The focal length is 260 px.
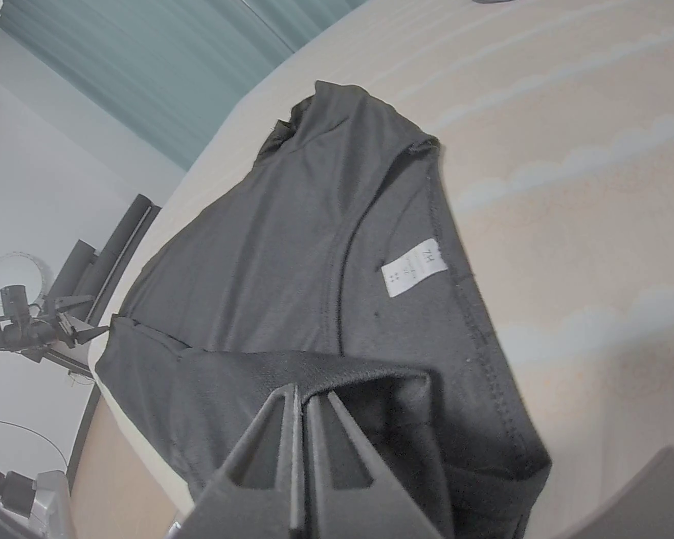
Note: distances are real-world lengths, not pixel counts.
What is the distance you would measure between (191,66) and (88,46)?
3.061ft

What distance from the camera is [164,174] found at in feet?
6.990

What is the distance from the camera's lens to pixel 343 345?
0.135 m

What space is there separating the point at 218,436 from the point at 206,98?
2.188 m

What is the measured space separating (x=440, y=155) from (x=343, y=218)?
0.250 feet

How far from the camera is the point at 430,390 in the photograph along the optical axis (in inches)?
3.85

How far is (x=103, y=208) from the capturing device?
1687 millimetres

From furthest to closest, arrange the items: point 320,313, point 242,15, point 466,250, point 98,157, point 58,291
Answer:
point 98,157 > point 58,291 > point 242,15 > point 320,313 > point 466,250

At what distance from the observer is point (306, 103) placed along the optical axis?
13.51 inches

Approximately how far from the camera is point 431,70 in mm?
211

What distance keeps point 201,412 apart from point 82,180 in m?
2.577

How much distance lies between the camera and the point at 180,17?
3.360 ft

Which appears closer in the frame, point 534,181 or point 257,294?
point 534,181

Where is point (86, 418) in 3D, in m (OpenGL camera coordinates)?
(-2.143, -1.395, -1.530)

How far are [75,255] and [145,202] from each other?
2.501ft

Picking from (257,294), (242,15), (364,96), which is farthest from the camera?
(242,15)

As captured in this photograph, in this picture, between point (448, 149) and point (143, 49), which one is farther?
point (143, 49)

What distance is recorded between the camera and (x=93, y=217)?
1635 mm

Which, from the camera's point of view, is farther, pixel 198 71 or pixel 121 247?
pixel 121 247

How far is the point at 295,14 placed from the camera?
3.412ft

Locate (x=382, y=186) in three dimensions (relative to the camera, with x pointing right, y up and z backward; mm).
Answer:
(31, 54, -169)

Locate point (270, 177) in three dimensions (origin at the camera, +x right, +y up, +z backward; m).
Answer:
(-0.074, 0.105, -0.283)

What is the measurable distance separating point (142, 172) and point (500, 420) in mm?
2731
